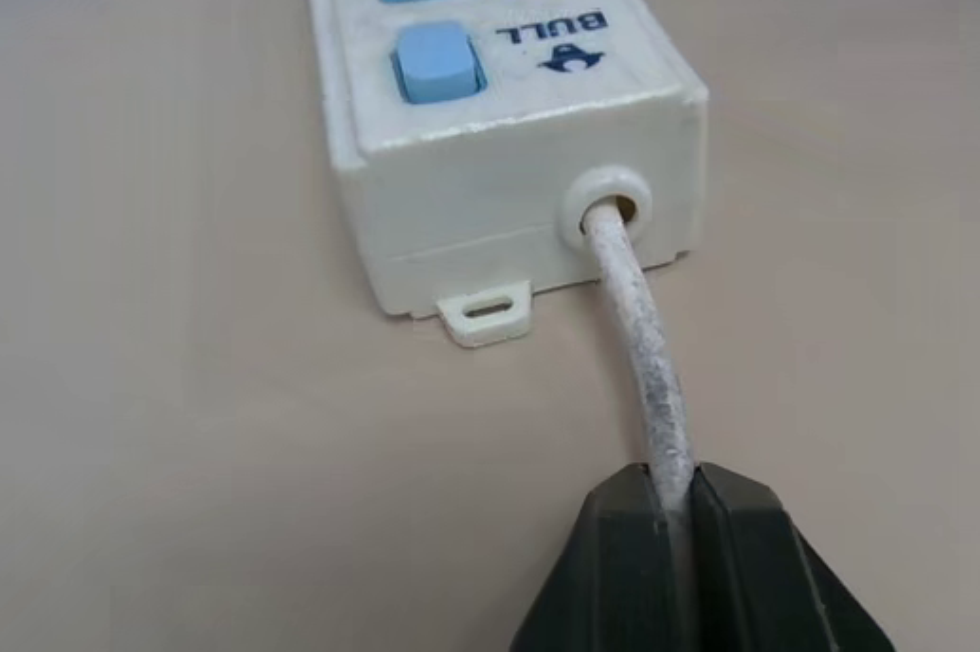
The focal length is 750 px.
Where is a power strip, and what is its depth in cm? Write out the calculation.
Pixel: (510, 158)
Opposite edges: (330, 153), (708, 105)
Apparent span = √((708 − 330)² + (153 − 105)²) = 381 px
Actual span ≈ 5.7 cm
Distance = focal length × actual span ÷ apparent span = 750 × 5.7 ÷ 381 = 11.2 cm
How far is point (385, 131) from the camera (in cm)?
10.8
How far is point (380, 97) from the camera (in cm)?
11.3
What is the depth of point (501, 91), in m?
0.11
